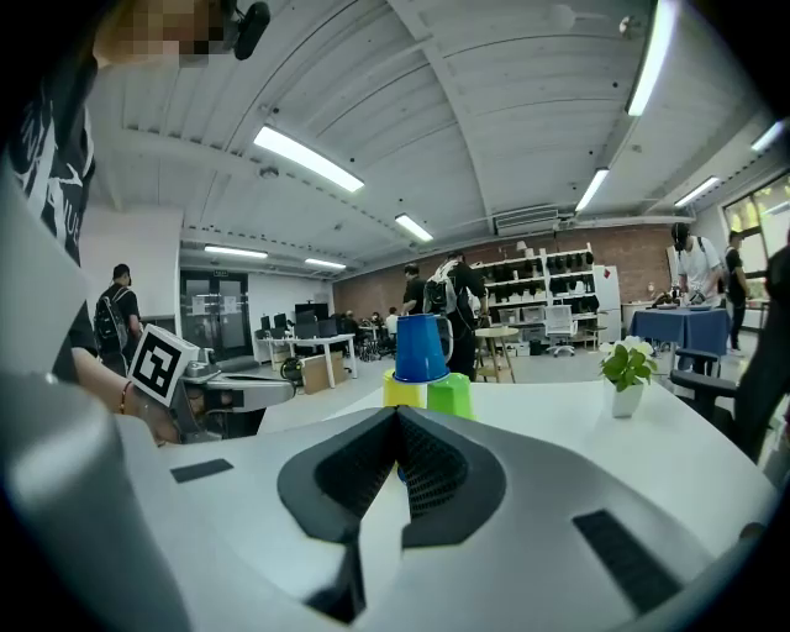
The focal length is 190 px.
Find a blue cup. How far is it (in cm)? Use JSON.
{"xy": [417, 356], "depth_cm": 20.4}
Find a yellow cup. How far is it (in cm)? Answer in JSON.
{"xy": [399, 394], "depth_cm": 23.0}
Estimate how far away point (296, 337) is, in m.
3.017
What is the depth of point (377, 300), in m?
5.484
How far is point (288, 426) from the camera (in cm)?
160.2
